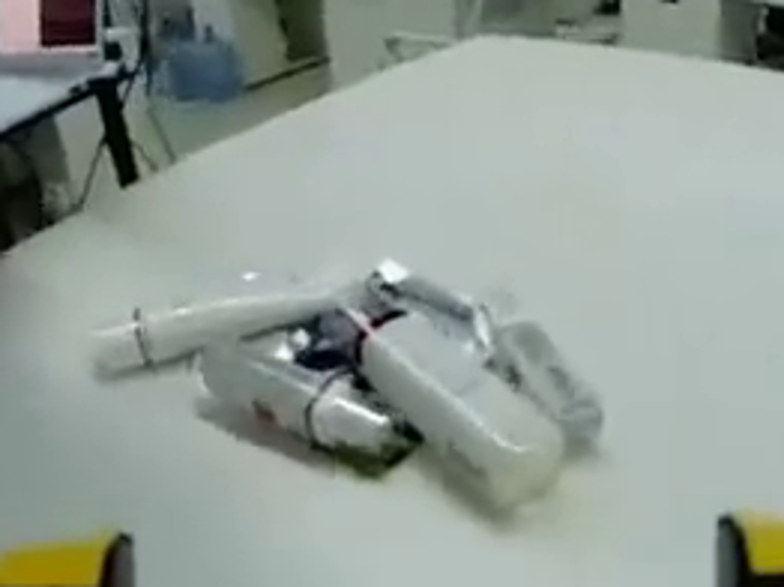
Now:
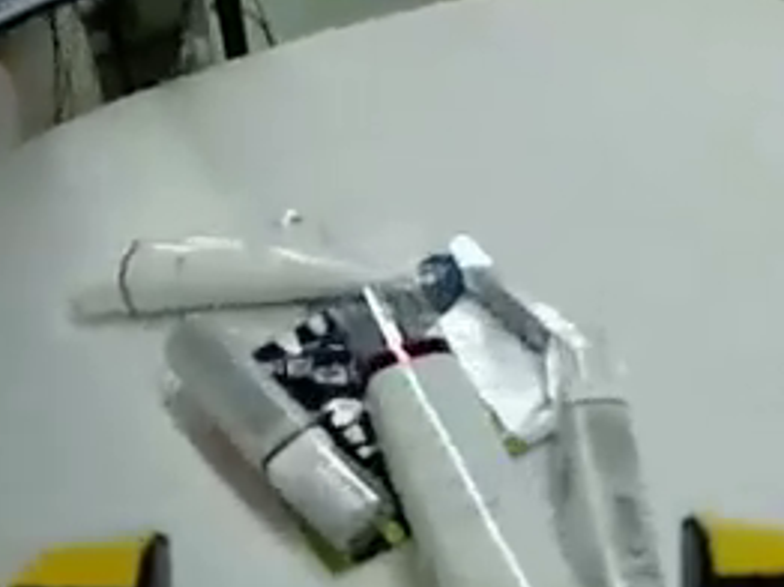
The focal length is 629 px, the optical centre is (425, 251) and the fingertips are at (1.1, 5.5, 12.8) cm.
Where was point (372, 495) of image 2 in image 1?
[387, 417]
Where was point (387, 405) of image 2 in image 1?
[376, 364]
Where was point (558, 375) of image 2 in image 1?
[485, 325]
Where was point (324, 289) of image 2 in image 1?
[302, 312]
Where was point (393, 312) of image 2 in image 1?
[360, 306]
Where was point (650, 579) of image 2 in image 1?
[588, 407]
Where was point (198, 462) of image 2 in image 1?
[243, 444]
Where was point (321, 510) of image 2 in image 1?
[358, 431]
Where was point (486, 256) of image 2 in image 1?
[406, 270]
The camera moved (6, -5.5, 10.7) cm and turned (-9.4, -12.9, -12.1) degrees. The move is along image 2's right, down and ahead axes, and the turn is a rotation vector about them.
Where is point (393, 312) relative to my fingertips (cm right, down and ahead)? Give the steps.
In image 1: (360, 306)
Lens distortion: small
Corrected for the turn = (360, 306) rotated by (9.4, 12.9, 12.1) degrees = (502, 203)
Shift in x = 502 - 393 = 109 px
Pixels from centre = 502 - 425 = 77 px
Depth = (focal length * move right - pixels from centre * move ahead) / shift = (629 * 6 - 77 * 10.7) / 109 = (3774 - 823.9) / 109 = 2950.1 / 109 = 27.1 cm
Right of the camera = (x - centre x) * depth / focal length = (393 - 425) * 27.1 / 629 = -1.4 cm
Down from the camera = (y - centre y) * depth / focal length = (312 - 251) * 27.1 / 629 = 2.6 cm
Offset = (right, down, depth) - fingertips = (-1.4, 2.6, 27.1) - (1.1, 5.5, 12.8) = (-2.5, -2.9, 14.3) cm
Would closing now pinch that exact spot? no
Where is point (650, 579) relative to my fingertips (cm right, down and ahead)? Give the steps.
In image 1: (588, 407)
Lens distortion: too large to triangulate
Estimated depth ≈ 17.3 cm
Right of the camera ≈ 7.3 cm
Down from the camera ≈ 10.6 cm
Offset = (right, down, depth) - fingertips = (7.3, 10.6, 17.3) - (1.1, 5.5, 12.8) = (6.2, 5.1, 4.5) cm
Would closing now pinch that exact spot? no
